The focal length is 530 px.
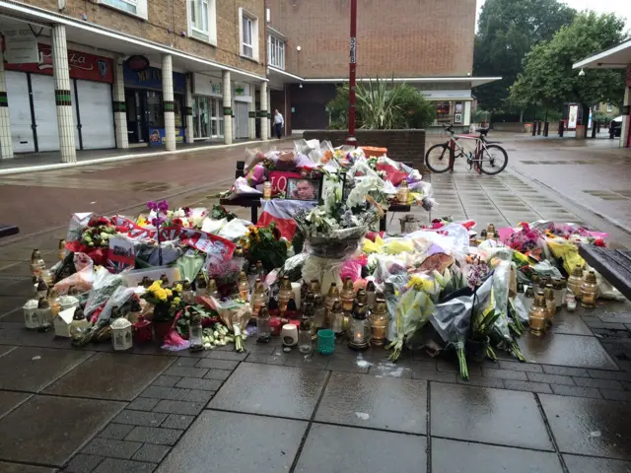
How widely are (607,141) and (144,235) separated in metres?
33.0

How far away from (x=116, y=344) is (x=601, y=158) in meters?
19.3

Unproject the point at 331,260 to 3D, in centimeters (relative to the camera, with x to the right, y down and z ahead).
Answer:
(12, 19, 402)

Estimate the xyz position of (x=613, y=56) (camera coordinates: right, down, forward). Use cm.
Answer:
(1320, -796, 2323)

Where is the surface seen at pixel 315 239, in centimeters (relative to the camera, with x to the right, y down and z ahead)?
(0, 3, 396)

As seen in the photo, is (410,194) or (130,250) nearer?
(130,250)

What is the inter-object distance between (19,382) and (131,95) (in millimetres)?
21512

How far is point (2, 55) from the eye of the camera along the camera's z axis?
14.9 m

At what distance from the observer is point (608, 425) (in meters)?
2.48

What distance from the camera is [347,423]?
2.49 meters

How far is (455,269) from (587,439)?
4.76ft

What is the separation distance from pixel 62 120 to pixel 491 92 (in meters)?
54.4

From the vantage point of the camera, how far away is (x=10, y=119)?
16.2 meters

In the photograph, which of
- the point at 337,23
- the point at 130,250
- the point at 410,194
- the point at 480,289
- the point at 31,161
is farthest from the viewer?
the point at 337,23

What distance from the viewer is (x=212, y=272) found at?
4.16 m

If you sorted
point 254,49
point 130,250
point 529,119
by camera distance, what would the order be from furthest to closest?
point 529,119 → point 254,49 → point 130,250

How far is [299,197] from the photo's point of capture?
5.24 metres

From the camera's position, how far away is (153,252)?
4168 mm

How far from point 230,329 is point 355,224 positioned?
1.23 metres

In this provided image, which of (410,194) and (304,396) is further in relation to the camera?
(410,194)

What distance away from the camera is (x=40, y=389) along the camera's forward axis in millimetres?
2781

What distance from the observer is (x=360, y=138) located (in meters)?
12.5

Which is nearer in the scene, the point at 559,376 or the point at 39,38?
the point at 559,376
